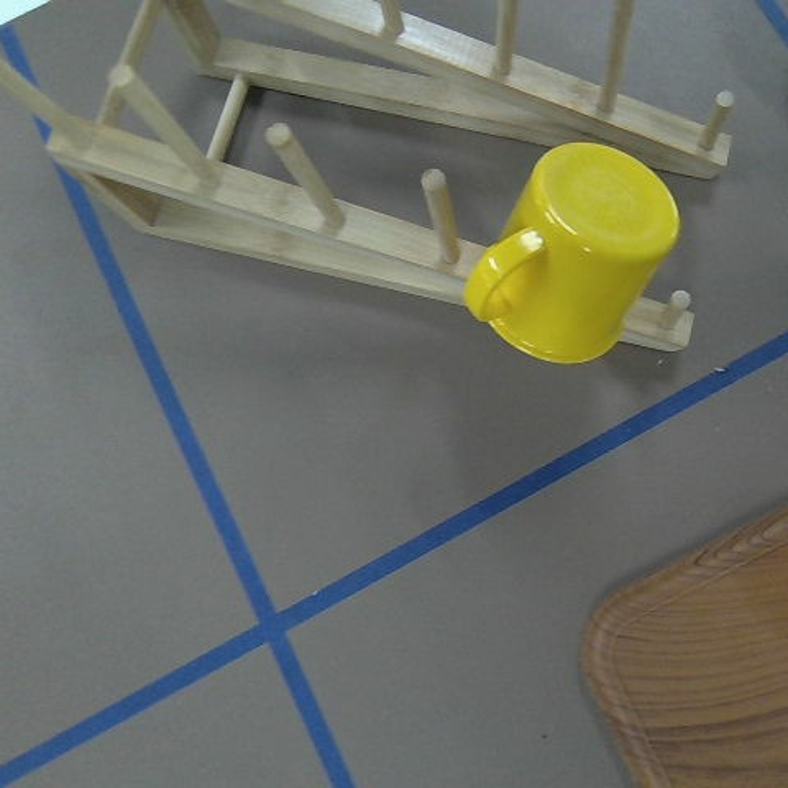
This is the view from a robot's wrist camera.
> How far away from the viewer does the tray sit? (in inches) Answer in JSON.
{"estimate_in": 14.3}
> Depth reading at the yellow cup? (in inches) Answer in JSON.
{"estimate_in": 11.8}
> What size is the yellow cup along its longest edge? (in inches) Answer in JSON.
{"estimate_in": 3.7}
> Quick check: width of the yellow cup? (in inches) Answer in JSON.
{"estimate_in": 2.5}
